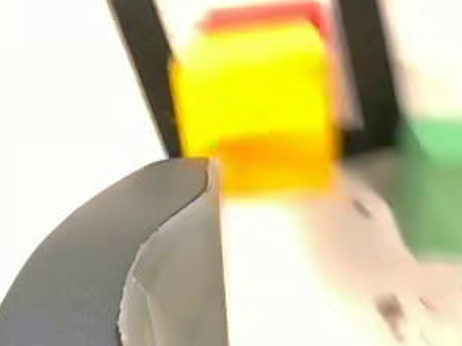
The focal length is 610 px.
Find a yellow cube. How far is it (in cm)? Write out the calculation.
Pixel: (248, 86)
Endpoints: (178, 118), (330, 104)
Size in pixels = √((330 − 178)² + (118 − 104)²) = 153 px
Actual size ≈ 4.0 cm
Distance from the camera = focal length × actual size ÷ size in pixels = 610 × 4.0 ÷ 153 = 15.9 cm
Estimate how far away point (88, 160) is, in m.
0.261
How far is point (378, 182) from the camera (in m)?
0.256
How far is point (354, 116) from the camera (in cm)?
24.3
